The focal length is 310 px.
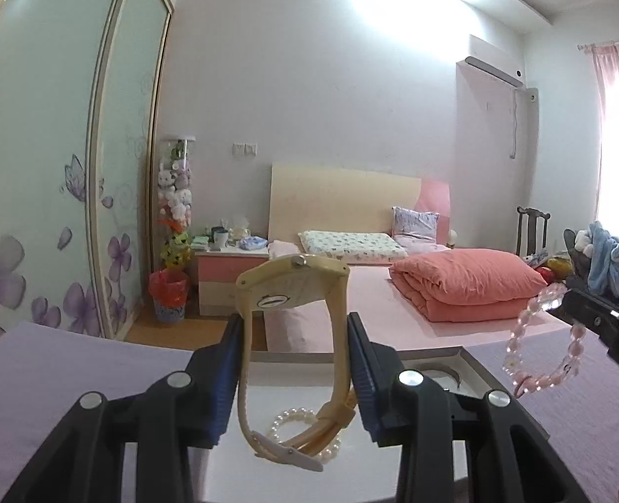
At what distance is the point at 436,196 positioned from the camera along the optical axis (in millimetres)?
2307

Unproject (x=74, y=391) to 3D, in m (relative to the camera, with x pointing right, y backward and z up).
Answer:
(-0.264, -0.241, -0.161)

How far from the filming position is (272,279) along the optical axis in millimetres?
112

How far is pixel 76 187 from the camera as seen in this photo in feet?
3.306

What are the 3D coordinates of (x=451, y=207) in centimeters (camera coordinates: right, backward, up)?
(123.6, -242.3, 37.7)

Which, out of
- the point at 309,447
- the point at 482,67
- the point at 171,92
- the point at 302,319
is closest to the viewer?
the point at 309,447

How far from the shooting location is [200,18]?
1.702 metres

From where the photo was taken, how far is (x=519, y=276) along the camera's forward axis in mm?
1182

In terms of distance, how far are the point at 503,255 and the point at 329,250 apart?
3.266 feet

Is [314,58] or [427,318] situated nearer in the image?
[427,318]

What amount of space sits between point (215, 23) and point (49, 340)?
2358 mm

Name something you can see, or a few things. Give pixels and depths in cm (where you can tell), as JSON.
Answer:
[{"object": "pearl bracelet", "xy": [296, 416]}, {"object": "cream wristwatch", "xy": [291, 291], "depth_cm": 12.1}, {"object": "shallow white box", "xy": [336, 479], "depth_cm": 20.7}, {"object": "metal bangle", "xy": [437, 373]}]

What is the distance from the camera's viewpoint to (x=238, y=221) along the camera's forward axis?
2140mm

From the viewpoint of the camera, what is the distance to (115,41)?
1.014 metres

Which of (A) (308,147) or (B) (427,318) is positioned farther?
(A) (308,147)

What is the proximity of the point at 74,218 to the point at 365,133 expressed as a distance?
1.977 m

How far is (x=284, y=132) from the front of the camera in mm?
2052

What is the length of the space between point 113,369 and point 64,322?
0.996 m
